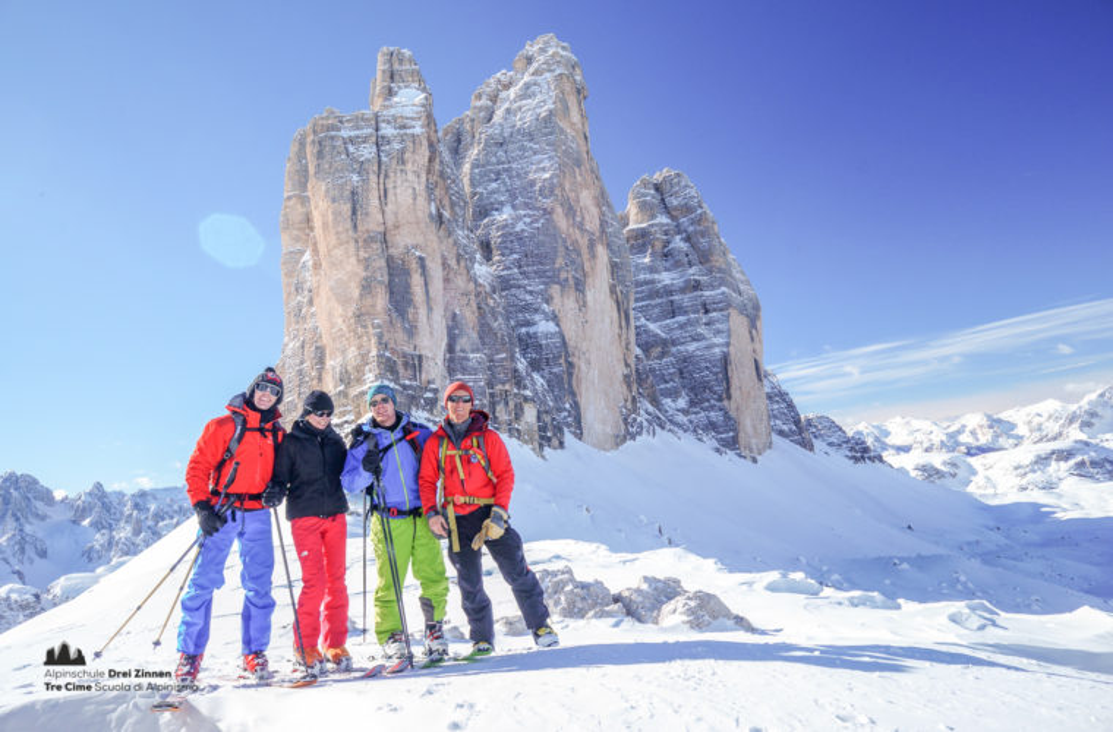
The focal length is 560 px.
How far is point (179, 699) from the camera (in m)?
3.43
